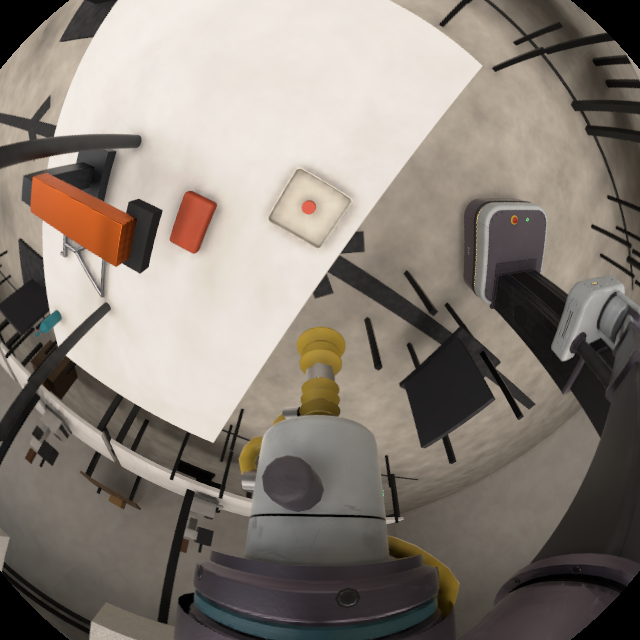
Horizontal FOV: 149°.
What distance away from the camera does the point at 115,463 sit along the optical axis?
9.232 feet

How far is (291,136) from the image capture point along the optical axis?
386 millimetres

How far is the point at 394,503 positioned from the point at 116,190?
311.2 cm

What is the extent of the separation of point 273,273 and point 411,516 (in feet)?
23.372

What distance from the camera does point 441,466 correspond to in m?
2.953

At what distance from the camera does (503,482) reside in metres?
3.263

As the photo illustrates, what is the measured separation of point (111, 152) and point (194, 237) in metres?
0.350

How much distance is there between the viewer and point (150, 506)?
2681mm

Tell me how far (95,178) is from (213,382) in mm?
742

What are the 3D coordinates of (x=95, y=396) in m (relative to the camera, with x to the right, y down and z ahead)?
(-3.220, 1.097, 2.342)

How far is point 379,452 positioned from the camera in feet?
8.327

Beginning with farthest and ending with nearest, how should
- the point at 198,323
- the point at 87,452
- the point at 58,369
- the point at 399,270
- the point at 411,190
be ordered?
1. the point at 87,452
2. the point at 58,369
3. the point at 399,270
4. the point at 411,190
5. the point at 198,323

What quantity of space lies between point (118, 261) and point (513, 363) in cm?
260.4

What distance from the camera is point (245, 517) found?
11.633 ft

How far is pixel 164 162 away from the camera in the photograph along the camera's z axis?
39.6cm

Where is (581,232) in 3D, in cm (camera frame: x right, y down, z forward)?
(202.2, -67.7, 101.8)

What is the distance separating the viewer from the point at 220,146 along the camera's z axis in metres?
0.390

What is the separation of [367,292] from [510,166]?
1.199m

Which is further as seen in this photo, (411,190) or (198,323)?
(411,190)

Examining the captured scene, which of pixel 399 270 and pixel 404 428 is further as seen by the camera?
pixel 404 428

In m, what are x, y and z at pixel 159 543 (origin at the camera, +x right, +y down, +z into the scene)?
(-2.725, 3.794, 2.244)

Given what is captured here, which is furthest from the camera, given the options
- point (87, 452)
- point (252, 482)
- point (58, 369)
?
point (87, 452)

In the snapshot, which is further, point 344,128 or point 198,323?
point 198,323
